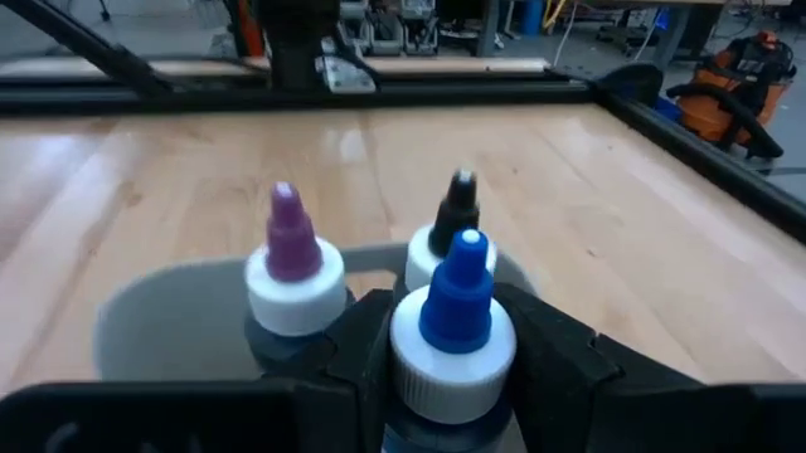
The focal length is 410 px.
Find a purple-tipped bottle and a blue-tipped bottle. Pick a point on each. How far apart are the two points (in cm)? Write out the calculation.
Purple-tipped bottle: pixel (300, 296), depth ~ 10.7 cm
Blue-tipped bottle: pixel (451, 331), depth ~ 7.8 cm
Gap in the image plane ~ 3.6 cm
Depth gap = 10.7 - 7.8 = 2.9 cm
Total distance = sqrt(gap in the image plane**2 + depth gap**2) = sqrt(3.6**2 + 2.9**2) = 4.6 cm
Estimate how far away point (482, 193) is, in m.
0.33
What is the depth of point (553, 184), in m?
0.35
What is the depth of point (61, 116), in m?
0.40
